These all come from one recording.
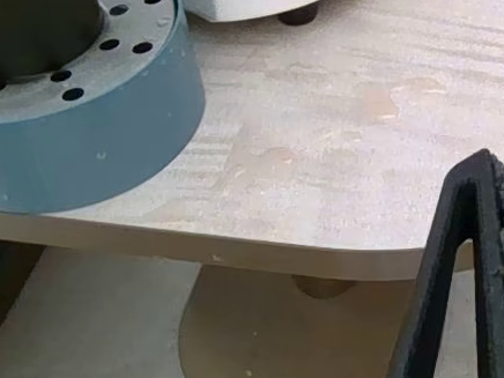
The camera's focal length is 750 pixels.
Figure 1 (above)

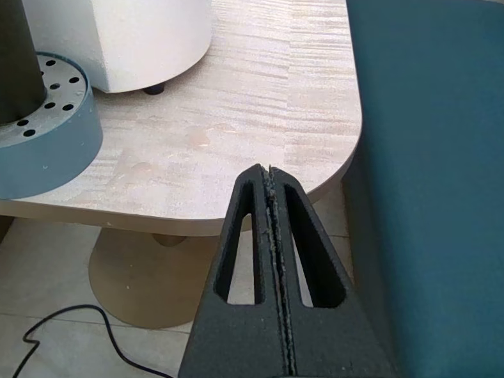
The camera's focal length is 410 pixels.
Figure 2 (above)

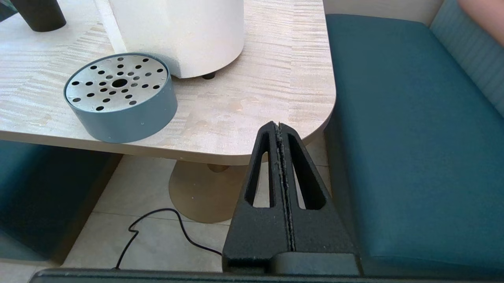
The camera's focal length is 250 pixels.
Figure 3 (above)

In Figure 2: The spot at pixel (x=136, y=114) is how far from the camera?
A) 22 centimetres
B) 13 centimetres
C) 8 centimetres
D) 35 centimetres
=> D
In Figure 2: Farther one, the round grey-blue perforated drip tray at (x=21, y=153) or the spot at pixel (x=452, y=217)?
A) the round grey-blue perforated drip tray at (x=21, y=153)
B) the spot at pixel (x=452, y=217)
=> B
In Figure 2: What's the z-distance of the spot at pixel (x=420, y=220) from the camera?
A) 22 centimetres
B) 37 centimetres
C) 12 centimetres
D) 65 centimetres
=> D
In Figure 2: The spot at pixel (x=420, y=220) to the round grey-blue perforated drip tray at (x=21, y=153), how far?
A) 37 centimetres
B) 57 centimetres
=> B
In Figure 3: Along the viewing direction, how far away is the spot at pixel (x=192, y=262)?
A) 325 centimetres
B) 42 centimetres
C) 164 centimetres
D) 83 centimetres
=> D
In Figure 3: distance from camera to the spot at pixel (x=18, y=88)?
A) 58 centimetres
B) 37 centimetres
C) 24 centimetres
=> B
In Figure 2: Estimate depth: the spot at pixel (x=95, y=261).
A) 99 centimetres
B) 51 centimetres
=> A
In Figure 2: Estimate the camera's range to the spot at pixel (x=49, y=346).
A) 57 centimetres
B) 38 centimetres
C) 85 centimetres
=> C
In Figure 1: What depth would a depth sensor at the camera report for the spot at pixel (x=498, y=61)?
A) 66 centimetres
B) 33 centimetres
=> B
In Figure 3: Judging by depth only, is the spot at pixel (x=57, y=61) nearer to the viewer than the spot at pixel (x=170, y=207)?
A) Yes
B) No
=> A
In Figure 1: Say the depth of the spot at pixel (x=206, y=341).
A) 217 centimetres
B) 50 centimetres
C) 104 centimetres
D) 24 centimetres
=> C
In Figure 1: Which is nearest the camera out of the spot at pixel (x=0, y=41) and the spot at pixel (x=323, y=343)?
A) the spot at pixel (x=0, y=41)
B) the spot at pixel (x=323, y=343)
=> A
